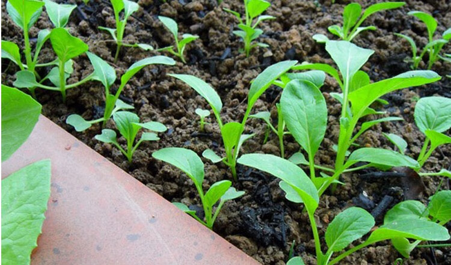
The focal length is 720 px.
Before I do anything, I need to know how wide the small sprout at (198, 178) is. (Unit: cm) 5.2 centimeters
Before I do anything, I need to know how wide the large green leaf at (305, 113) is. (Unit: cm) 2.8 centimeters
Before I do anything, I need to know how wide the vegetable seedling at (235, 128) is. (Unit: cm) 8.1 centimeters
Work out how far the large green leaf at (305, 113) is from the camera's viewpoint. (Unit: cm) 46.5 centimeters
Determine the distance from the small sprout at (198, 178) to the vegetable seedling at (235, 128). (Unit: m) 0.043 meters
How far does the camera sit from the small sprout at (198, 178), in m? 0.461 meters
